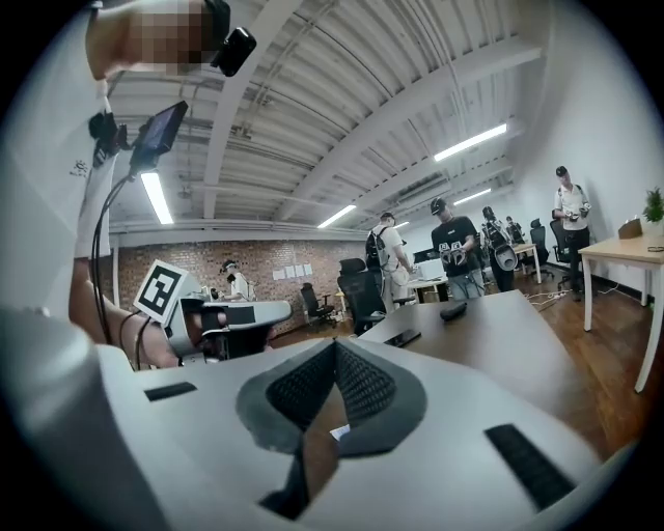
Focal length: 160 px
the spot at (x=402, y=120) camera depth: 54.9 in
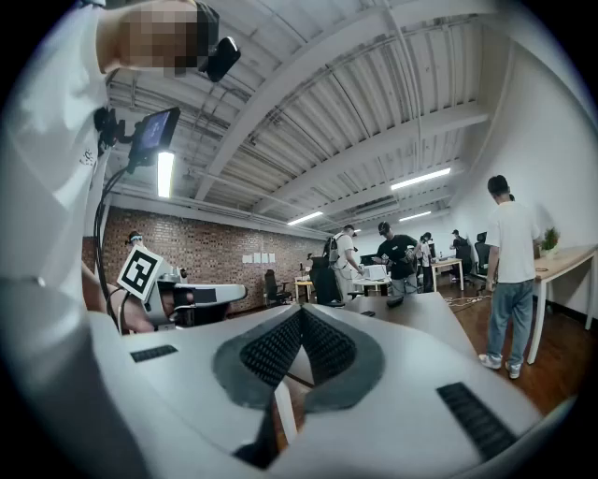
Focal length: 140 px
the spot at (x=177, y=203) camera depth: 102.0 in
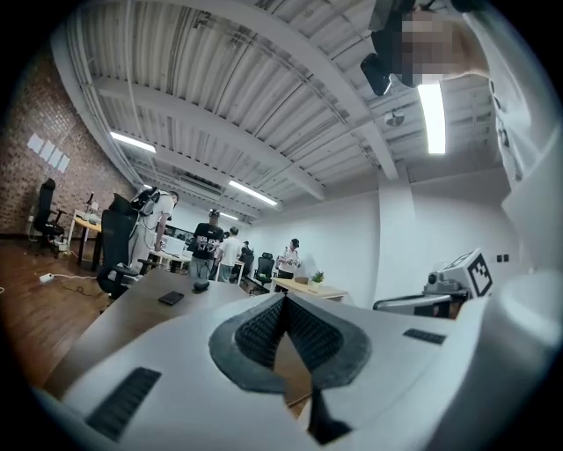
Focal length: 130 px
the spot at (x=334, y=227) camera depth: 104.8 in
